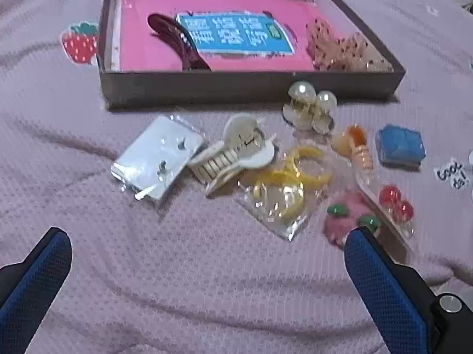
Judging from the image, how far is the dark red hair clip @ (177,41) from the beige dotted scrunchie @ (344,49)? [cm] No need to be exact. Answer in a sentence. Taking depth into account, the dark red hair clip @ (177,41) and the beige dotted scrunchie @ (344,49) are 17 cm apart.
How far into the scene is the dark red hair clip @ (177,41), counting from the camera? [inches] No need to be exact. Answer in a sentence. The range from the camera to the dark red hair clip @ (177,41) is 13 in.
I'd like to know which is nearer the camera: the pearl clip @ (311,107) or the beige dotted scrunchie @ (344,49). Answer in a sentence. Between the beige dotted scrunchie @ (344,49) and the pearl clip @ (311,107), the nearer to the camera turns out to be the pearl clip.
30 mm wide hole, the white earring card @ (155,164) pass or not No
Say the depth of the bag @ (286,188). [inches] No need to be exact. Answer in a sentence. The camera sees the bag @ (286,188) at a depth of 9 in.
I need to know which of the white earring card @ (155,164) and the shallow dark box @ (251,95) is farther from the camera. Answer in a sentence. Of the white earring card @ (155,164) and the shallow dark box @ (251,95), the more remote from the camera is the shallow dark box.
